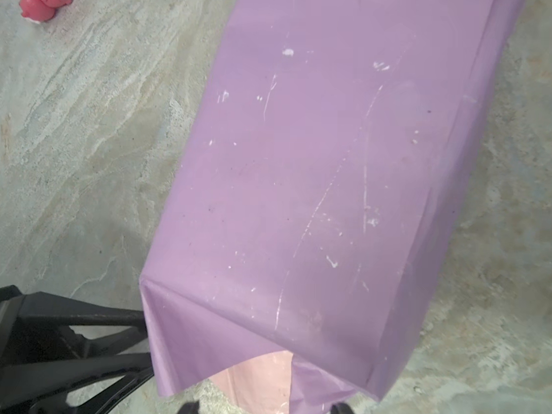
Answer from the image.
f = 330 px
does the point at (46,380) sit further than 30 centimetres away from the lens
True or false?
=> false
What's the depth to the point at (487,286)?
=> 19.1 centimetres
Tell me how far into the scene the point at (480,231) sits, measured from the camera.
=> 19.8 centimetres
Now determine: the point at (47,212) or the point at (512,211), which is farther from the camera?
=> the point at (47,212)
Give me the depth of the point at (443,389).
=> 18.7 centimetres
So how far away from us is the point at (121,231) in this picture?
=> 29.5 centimetres
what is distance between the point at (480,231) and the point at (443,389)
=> 8.8 centimetres
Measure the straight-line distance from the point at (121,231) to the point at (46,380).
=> 14.8 centimetres
